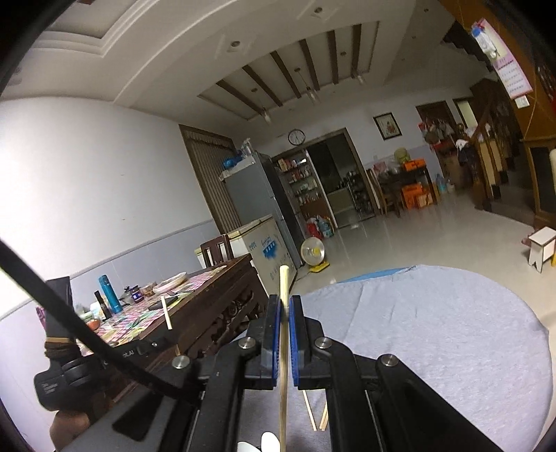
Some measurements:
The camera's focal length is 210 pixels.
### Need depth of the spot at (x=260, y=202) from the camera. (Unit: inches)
120.5 inches

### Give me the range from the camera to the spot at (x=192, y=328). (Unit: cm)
60.1 centimeters

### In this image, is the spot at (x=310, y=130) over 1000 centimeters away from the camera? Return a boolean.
false

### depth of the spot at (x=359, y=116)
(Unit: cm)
382.9 centimeters

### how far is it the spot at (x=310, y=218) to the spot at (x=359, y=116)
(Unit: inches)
101.8 inches

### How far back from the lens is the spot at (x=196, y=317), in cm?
63.2 centimeters

